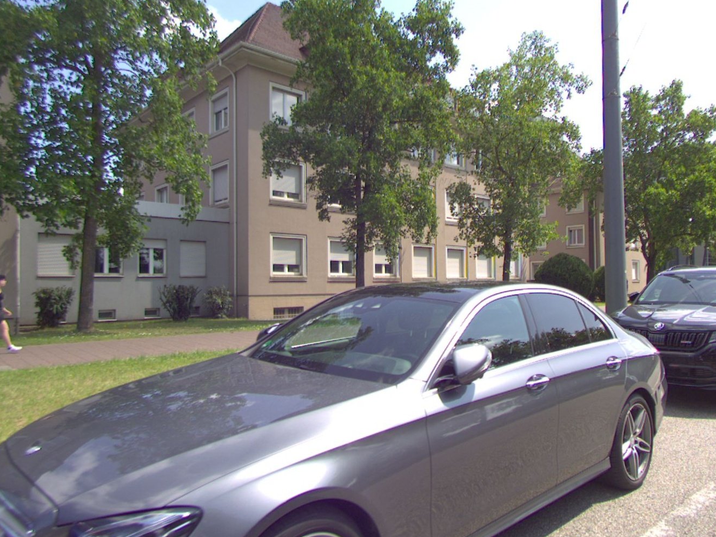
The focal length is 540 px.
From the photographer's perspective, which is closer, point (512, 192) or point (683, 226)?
point (512, 192)

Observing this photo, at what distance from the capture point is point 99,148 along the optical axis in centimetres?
1493

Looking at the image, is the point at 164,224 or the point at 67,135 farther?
the point at 164,224

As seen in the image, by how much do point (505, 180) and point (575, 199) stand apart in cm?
1866

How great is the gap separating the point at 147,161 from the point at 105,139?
1838 mm

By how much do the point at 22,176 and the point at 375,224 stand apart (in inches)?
426

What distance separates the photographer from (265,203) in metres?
25.6

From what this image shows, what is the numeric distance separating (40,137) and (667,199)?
3757 centimetres

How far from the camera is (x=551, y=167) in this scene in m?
26.8

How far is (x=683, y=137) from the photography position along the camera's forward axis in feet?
142

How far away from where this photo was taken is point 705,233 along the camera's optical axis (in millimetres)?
36898

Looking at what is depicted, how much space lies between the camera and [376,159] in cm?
1924

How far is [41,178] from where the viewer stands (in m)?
13.6

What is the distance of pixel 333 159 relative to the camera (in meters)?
17.9

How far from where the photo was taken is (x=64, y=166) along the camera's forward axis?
1378 cm

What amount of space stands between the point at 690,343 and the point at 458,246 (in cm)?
2964

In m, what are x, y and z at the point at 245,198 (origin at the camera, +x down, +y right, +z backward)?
(-3.16, -5.28, -25.16)

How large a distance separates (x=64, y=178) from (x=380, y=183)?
1118cm

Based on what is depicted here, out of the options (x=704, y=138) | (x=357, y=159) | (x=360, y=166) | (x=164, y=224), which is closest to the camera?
(x=357, y=159)

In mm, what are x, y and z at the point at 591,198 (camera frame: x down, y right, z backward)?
(-5373, 18659, -42857)

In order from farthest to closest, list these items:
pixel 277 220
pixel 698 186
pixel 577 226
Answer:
pixel 577 226, pixel 698 186, pixel 277 220

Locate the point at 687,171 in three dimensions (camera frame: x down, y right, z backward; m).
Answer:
(-6.70, 23.61, -38.38)

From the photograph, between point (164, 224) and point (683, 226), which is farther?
point (683, 226)
